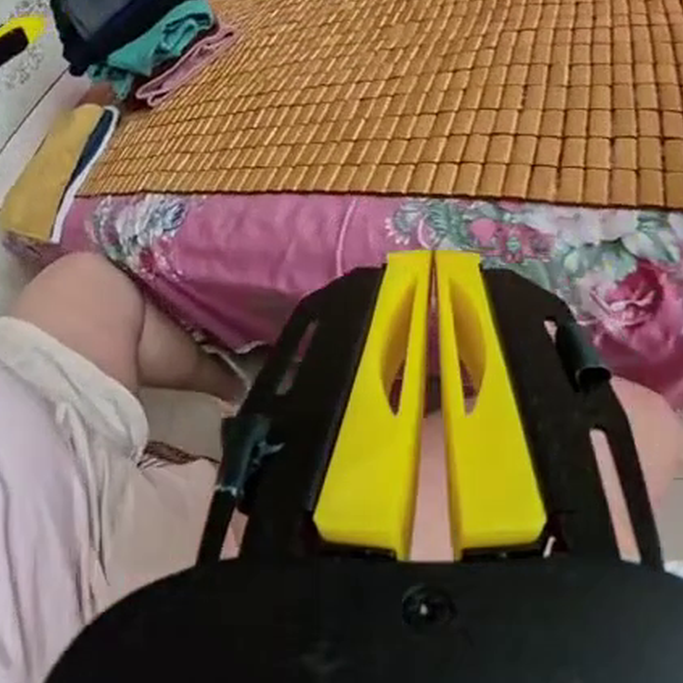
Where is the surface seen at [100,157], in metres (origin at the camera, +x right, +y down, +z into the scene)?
(-0.533, -0.363, 0.862)

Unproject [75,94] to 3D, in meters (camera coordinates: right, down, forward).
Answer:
(-0.888, -0.719, 1.188)

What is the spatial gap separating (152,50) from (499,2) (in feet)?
2.133

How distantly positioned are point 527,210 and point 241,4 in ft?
3.500

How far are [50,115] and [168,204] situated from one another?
3.100ft

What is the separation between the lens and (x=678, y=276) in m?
0.288

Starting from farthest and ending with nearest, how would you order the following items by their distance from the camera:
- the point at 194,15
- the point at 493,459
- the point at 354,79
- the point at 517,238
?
1. the point at 194,15
2. the point at 354,79
3. the point at 517,238
4. the point at 493,459

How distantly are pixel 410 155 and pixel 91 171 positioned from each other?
747 mm

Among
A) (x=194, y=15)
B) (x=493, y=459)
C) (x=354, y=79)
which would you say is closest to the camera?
(x=493, y=459)

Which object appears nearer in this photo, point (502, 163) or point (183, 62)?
point (502, 163)

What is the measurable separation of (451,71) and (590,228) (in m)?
0.298

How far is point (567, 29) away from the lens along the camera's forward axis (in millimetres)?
423

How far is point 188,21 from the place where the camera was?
2.393ft

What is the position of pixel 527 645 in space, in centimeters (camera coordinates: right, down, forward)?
(1.9, 3.7, 4.5)

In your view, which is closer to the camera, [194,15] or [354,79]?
[354,79]

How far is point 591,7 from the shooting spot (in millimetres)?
421

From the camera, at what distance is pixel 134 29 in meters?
0.727

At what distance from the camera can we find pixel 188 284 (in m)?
0.640

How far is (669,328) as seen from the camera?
304 mm

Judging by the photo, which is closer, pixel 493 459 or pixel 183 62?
pixel 493 459

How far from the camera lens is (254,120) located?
2.080 ft

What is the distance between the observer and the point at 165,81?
83.0 centimetres

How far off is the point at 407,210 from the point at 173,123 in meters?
0.579
